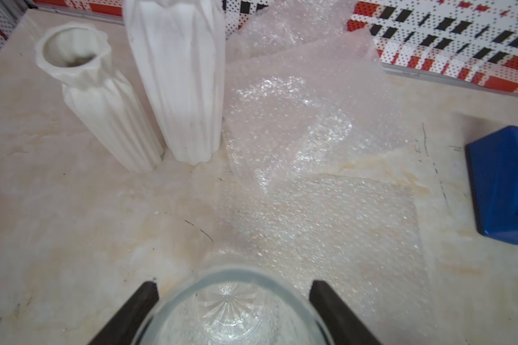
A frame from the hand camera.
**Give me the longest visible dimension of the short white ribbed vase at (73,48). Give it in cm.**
approx. 17.3 centimeters

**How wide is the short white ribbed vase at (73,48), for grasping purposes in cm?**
approx. 5.1 centimeters

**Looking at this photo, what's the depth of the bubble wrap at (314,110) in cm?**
approx. 29.8 centimeters

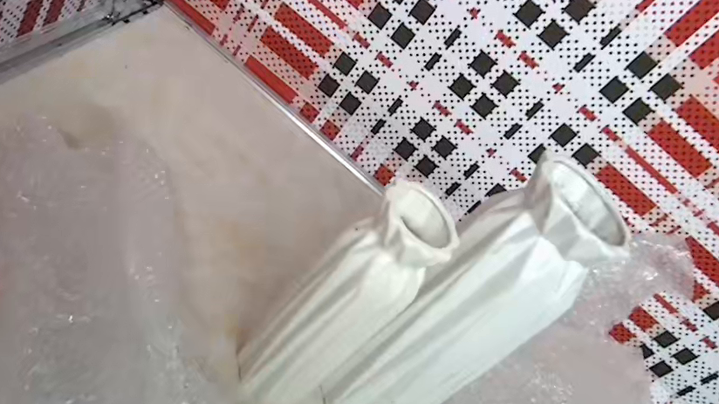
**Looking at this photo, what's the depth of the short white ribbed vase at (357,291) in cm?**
approx. 33.4 centimeters

